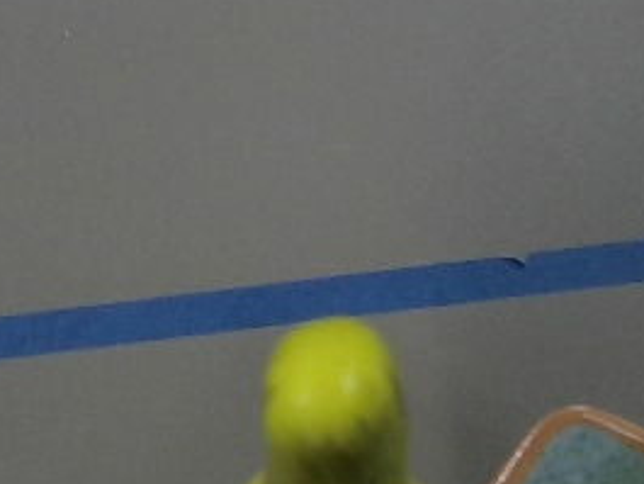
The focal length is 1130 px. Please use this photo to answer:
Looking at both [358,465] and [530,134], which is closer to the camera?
[358,465]

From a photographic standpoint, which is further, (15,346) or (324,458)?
(15,346)

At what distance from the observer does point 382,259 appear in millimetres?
270

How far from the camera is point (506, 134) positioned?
0.918ft

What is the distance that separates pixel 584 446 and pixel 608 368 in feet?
0.240

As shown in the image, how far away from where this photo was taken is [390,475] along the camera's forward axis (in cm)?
14.3

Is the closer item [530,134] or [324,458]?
[324,458]

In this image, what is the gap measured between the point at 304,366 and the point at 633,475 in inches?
2.78

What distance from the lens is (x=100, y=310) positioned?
0.861 feet

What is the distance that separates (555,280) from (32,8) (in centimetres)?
14.5

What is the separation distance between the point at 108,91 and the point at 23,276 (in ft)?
0.165

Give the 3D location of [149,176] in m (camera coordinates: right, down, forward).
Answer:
(-0.042, -0.016, 0.271)

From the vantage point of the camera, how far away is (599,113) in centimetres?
28.3

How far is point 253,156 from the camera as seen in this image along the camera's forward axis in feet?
0.900

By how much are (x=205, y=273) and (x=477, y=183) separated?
69mm

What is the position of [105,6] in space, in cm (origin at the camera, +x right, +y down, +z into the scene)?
(-5.5, -6.0, 28.1)

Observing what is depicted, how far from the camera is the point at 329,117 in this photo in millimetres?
278

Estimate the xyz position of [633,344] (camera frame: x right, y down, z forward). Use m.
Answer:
(0.071, 0.023, 0.269)

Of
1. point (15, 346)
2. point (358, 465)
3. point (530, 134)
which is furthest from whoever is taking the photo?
point (530, 134)

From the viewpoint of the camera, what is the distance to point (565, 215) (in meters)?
0.276

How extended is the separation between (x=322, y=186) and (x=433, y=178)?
27mm

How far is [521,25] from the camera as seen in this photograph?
0.944ft

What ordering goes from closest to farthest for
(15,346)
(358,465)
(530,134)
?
(358,465) < (15,346) < (530,134)
